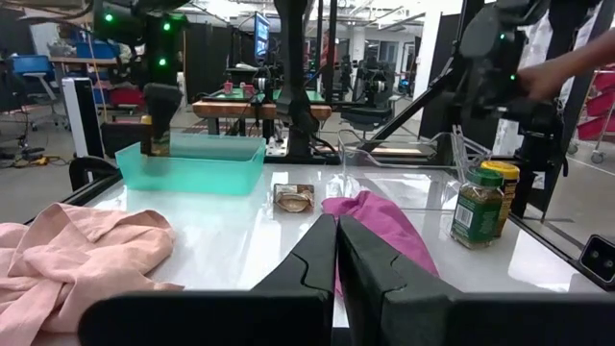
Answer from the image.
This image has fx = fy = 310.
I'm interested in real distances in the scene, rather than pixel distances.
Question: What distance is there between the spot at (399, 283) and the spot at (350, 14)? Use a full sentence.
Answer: Measured point to point, the spot at (399, 283) and the spot at (350, 14) are 170.8 inches apart.

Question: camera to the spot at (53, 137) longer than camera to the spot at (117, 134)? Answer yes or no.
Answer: yes

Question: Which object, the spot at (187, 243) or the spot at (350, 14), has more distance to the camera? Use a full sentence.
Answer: Of the two, the spot at (187, 243) and the spot at (350, 14), the farther is the spot at (350, 14).

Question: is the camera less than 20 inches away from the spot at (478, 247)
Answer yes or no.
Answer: yes

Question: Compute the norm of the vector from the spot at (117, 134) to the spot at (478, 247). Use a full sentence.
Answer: The straight-line distance between the spot at (117, 134) and the spot at (478, 247) is 149.8 inches.

